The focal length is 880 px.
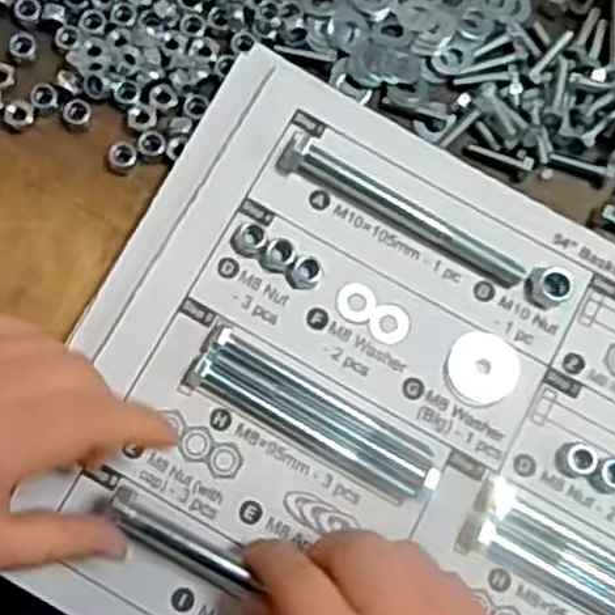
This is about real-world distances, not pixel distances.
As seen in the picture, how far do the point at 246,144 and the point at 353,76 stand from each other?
0.066m

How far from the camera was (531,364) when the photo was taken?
1.237 feet

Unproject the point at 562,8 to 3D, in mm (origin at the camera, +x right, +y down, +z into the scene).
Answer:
(118, -139, 425)

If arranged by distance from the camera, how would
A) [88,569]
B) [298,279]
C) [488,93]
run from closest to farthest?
[88,569], [298,279], [488,93]

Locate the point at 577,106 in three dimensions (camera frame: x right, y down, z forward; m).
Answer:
(0.121, -0.090, 0.411)

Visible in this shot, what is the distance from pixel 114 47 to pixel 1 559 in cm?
23.0

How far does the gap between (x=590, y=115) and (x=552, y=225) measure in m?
0.057

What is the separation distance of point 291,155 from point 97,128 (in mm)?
88

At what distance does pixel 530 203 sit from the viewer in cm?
40.0

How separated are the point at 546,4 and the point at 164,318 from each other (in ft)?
0.775

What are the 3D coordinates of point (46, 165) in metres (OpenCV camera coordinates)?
(-0.116, -0.063, 0.385)

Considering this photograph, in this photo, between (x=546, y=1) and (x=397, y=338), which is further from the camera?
(x=546, y=1)

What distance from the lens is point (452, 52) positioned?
41.6 centimetres

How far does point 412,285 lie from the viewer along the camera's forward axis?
37.8 cm

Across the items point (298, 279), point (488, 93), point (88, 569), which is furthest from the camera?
point (488, 93)

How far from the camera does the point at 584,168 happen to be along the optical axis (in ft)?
1.350

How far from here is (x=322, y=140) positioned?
0.385 metres

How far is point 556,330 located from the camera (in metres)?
0.382

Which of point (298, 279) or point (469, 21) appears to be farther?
point (469, 21)

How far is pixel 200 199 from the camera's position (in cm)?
37.3

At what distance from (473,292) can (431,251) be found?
0.080 ft

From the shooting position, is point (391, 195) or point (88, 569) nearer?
point (88, 569)

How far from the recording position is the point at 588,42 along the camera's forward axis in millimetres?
423
